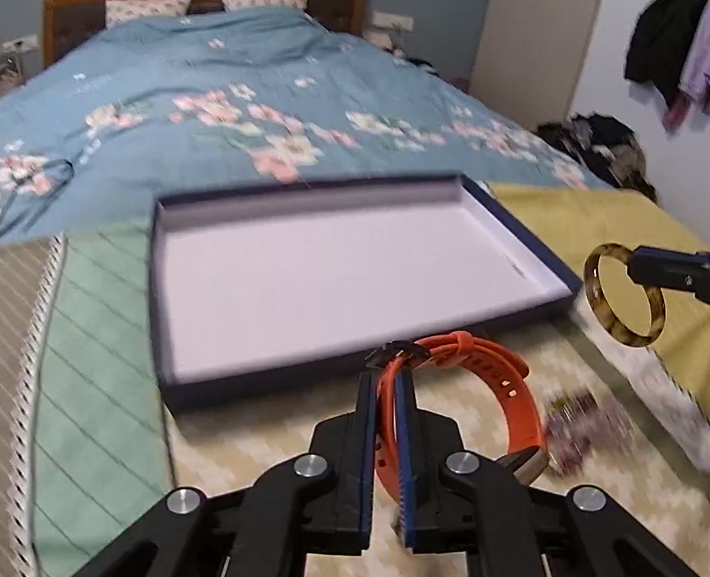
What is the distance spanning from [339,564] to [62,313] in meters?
0.240

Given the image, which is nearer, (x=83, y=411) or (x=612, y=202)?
(x=83, y=411)

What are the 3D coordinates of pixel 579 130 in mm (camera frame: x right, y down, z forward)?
(987, -700, 1529)

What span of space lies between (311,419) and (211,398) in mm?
55

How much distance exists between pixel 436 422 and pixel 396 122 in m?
0.931

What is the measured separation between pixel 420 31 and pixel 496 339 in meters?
2.566

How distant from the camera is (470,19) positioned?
222.3 centimetres

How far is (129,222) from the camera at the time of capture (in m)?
0.323

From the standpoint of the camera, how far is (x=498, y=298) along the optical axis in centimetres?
30.9

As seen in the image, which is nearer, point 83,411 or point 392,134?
point 83,411

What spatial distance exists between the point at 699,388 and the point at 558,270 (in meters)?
0.167

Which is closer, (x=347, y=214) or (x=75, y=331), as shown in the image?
(x=75, y=331)

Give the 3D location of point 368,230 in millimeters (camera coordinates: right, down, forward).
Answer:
(12, -51, 356)

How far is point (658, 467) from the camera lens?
0.639 feet

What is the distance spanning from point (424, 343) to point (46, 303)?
27.0 centimetres

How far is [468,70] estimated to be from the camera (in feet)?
8.181

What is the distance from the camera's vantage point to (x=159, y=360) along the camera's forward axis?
7.61 inches

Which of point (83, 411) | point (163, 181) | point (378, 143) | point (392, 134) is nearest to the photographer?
point (83, 411)

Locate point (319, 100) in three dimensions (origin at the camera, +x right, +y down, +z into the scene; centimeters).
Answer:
(-9.6, -47.6, 96.7)

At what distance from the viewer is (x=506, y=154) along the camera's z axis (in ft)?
2.727

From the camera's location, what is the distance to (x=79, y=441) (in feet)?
0.568

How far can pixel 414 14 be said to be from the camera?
212.0cm

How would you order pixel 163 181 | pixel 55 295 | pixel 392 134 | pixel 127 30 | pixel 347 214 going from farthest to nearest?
pixel 127 30 > pixel 392 134 > pixel 163 181 > pixel 347 214 > pixel 55 295
